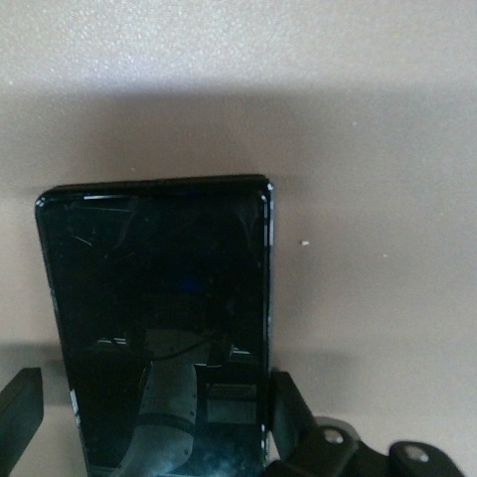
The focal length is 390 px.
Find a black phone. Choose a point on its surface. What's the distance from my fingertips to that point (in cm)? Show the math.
Where the fingertips would meet: at (159, 380), depth ≈ 16.4 cm
Black phone: at (158, 263), depth ≈ 11.6 cm
Ahead = object depth − fingertip depth = 11.6 − 16.4 = -4.8 cm
Right of the fingertips ≈ 0.3 cm
Down from the fingertips ≈ -5.3 cm
Distance = √(ahead² + right² + down²) = √((-4.8)² + 0.3² + (-5.3)²) = 7.2 cm
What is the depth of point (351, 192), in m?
0.119
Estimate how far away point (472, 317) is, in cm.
13.4
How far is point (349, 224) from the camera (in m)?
0.123
